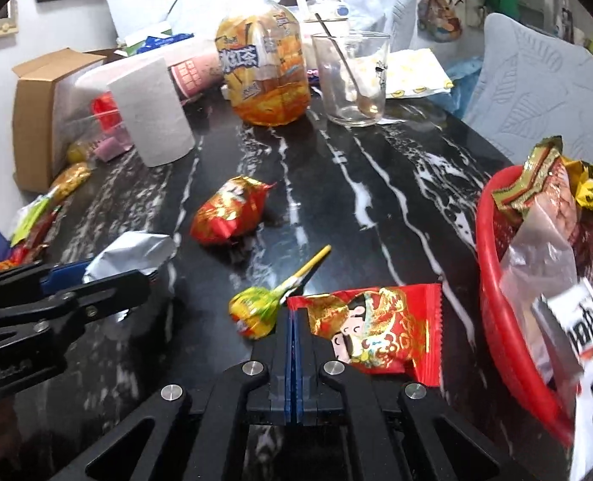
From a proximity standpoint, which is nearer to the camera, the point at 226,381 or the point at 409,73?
the point at 226,381

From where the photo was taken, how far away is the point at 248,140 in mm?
288

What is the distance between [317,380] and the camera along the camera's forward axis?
75mm

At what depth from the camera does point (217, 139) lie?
0.304 m

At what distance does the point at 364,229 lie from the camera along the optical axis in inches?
7.07

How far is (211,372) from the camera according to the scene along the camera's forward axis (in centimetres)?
12.8

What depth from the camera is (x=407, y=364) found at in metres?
0.103

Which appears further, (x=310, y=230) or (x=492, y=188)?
(x=310, y=230)

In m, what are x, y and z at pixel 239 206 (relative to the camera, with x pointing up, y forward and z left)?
(0.022, 0.170, 0.037)

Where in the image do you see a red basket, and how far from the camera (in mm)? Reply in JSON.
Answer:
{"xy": [506, 331], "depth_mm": 66}

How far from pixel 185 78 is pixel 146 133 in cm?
25.3

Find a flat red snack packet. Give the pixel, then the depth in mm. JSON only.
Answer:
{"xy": [378, 331], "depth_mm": 111}

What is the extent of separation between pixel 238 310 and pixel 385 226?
116mm

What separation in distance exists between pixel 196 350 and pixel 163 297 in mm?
50

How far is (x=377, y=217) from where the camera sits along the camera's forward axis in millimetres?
185

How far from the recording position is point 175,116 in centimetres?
26.0

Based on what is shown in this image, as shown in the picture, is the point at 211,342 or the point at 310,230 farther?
the point at 310,230

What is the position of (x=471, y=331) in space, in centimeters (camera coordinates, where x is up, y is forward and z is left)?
(-5.2, 12.1, -10.2)

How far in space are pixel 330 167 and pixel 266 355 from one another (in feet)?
0.606
